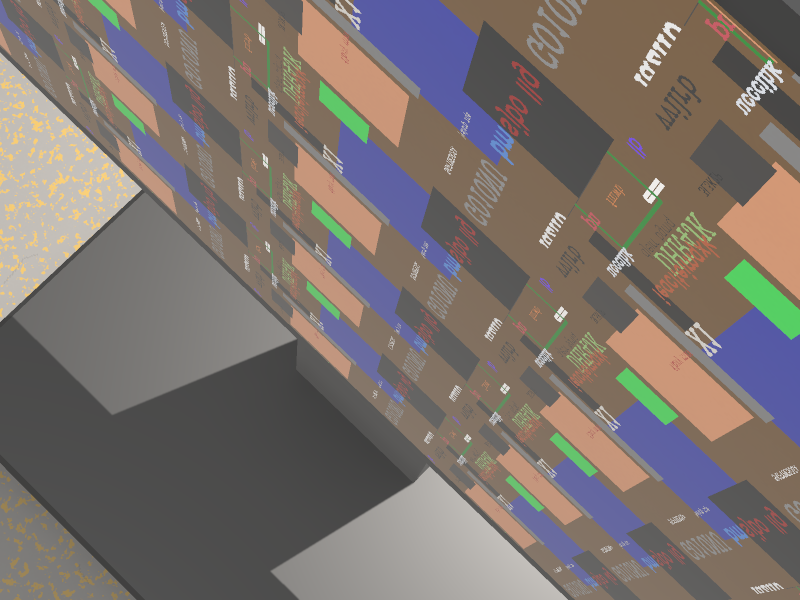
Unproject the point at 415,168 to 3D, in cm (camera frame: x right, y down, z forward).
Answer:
(0.2, -2.0, 24.7)

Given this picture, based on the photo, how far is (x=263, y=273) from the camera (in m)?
0.41

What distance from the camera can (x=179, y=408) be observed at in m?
0.55

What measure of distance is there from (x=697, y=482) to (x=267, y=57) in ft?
0.31

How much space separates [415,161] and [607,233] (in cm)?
4.6

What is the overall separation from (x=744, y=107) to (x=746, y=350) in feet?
0.17

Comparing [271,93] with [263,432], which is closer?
[271,93]

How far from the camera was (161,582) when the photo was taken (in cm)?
53.5

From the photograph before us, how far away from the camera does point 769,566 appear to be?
26.5cm

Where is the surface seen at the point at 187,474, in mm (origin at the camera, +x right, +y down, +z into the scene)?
(-70, 58, 544)

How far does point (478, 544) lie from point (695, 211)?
375 mm

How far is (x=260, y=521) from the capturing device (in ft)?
1.78

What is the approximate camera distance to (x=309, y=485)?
54.6cm

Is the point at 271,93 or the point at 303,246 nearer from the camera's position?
the point at 271,93

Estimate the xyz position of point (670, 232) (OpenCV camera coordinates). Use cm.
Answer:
(3.1, -0.8, 19.1)

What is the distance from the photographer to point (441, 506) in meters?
0.55

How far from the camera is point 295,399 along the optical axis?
55.2cm

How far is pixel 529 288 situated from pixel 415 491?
0.31m

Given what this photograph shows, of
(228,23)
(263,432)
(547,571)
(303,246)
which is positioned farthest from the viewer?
(263,432)

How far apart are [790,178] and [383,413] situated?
0.905ft

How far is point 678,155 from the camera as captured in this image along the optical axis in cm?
17.4

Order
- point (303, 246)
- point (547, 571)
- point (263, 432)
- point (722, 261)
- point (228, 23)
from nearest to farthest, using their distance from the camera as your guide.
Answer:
point (722, 261) < point (228, 23) < point (303, 246) < point (547, 571) < point (263, 432)
